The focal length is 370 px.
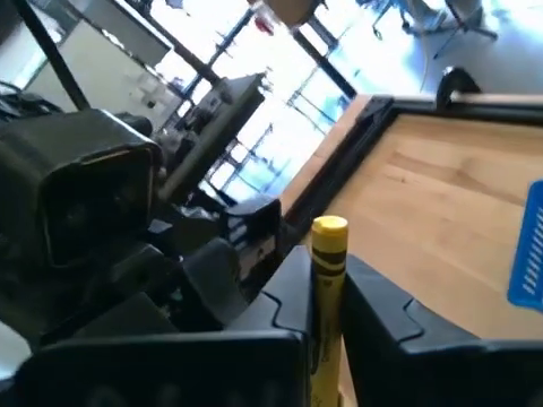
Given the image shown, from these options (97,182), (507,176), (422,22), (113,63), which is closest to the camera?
(97,182)

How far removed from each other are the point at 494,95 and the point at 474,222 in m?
0.190

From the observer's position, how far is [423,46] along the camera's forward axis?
2558 millimetres

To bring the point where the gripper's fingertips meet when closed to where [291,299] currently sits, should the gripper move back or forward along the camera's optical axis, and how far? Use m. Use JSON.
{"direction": "back", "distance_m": 0.034}

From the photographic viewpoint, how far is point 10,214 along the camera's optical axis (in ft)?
0.451

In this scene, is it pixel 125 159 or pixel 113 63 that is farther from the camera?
pixel 113 63

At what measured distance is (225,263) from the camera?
0.515 ft

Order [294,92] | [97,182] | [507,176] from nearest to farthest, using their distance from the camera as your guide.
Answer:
[97,182] → [507,176] → [294,92]

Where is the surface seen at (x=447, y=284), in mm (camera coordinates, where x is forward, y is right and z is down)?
(370, 184, 85)

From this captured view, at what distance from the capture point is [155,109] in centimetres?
306.8

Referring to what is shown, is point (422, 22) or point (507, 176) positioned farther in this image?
point (422, 22)

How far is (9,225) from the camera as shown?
0.143 m

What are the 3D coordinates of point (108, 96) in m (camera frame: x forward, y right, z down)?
(2.939, -1.265, -0.831)

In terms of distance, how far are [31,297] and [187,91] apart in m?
3.230

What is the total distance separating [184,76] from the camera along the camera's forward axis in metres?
3.218

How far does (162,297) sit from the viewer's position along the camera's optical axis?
0.154 meters

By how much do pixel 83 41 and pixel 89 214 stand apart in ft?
10.398

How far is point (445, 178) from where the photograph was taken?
0.455 meters

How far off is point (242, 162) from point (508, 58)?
2318mm

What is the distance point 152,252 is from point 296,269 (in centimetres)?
8.5

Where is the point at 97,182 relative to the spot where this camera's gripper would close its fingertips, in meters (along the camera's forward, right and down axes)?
(0.028, -0.080, -0.026)

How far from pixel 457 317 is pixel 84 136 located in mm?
348

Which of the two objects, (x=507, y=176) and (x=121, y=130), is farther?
(x=507, y=176)

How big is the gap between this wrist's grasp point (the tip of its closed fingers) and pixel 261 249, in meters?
0.108

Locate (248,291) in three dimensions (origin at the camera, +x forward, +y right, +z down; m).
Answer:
(0.213, -0.013, 0.050)

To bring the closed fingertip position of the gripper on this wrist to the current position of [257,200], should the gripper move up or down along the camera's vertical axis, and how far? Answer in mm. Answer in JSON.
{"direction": "up", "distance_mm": 20}

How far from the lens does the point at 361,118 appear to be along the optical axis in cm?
66.7
